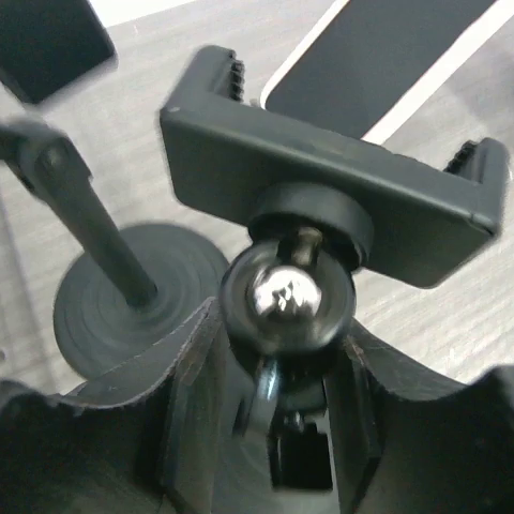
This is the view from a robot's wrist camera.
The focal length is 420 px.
Is the fingertip distance to the black stand at (167, 259) shorter than 0.26 meters? (Y/N)
Answer: Y
Is the fingertip distance to the phone at (374, 58) shorter than 0.1 meters? (Y/N)
Answer: N
